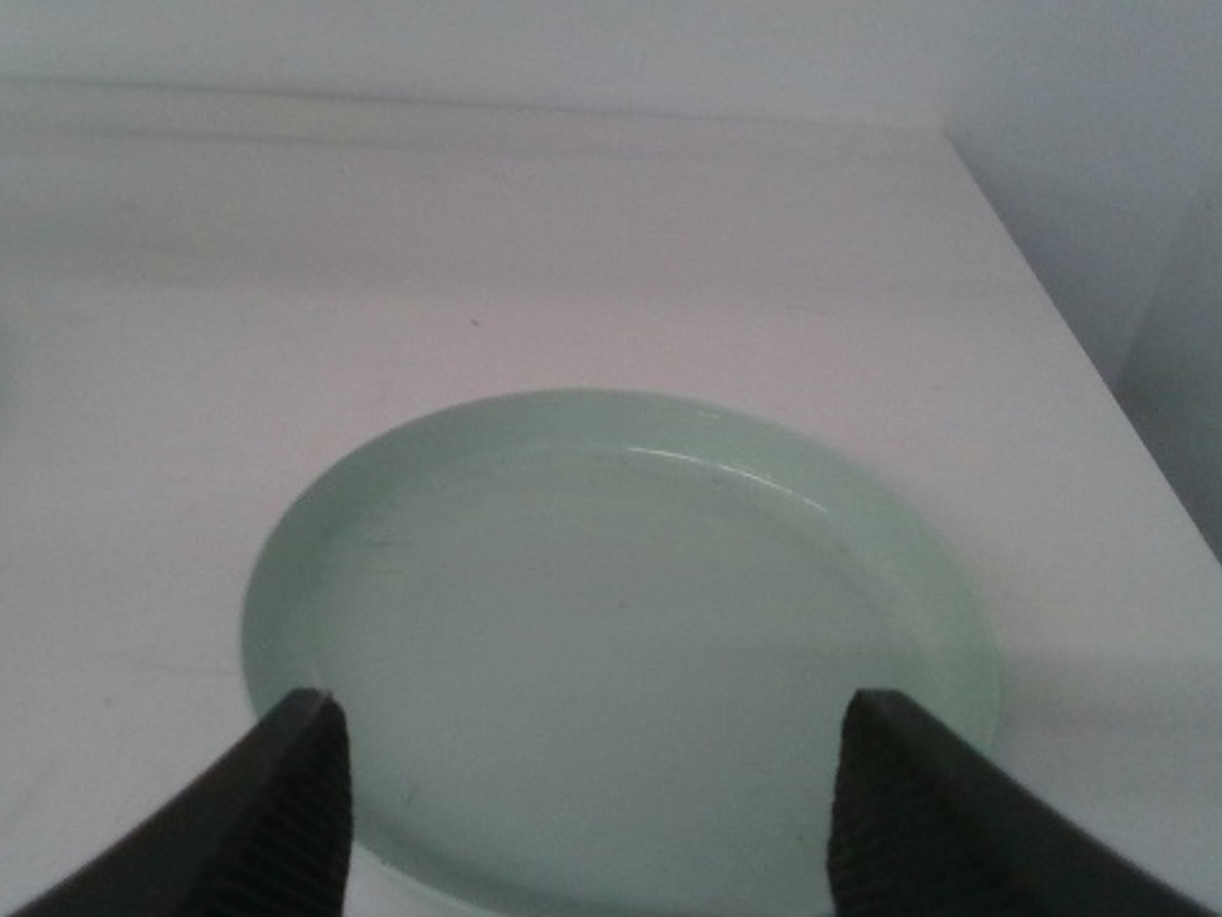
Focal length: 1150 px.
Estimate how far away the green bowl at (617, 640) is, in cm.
28.7
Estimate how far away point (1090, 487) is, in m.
0.37
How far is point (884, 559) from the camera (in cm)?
33.2
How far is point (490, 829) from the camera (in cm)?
26.0
